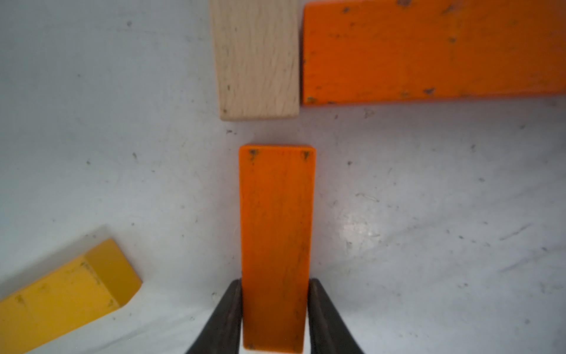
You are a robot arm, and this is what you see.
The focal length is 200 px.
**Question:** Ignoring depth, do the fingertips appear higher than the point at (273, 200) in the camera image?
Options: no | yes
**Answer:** no

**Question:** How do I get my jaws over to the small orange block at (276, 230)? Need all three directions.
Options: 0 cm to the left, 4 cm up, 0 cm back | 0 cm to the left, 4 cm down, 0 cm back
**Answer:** 0 cm to the left, 4 cm up, 0 cm back

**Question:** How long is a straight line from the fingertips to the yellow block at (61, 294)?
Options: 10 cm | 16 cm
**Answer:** 10 cm

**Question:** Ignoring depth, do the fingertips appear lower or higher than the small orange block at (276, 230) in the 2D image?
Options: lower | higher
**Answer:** lower

